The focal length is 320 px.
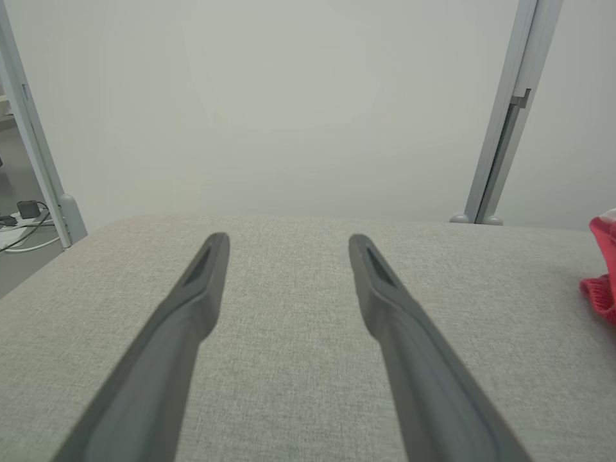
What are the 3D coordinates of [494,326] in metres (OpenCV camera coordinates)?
(0.145, 0.075, 0.249)

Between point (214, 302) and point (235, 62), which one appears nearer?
point (214, 302)

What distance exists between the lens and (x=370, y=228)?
409mm

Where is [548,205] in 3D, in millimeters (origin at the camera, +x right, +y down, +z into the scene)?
(517, -56, 680)

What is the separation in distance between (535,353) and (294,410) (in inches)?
6.91

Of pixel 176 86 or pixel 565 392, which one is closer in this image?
pixel 565 392

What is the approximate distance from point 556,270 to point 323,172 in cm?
47.2

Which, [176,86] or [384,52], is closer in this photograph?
[384,52]

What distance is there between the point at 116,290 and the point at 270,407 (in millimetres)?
192

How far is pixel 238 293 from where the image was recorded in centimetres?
28.5

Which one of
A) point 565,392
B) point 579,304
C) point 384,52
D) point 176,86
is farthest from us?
point 176,86

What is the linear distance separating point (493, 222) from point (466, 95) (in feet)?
0.941

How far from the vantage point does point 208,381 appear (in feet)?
0.689

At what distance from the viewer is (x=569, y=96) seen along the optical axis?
0.571m

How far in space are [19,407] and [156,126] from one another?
63.3 cm

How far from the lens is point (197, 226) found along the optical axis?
16.47 inches

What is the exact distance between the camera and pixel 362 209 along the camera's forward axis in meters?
0.734

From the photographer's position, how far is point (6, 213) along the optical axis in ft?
4.382

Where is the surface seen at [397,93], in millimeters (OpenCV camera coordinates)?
(172, -266, 602)

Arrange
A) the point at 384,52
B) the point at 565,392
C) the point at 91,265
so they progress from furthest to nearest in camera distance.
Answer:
the point at 384,52, the point at 91,265, the point at 565,392

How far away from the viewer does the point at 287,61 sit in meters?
0.596

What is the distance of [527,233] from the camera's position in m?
0.394

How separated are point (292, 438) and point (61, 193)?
95.3 centimetres
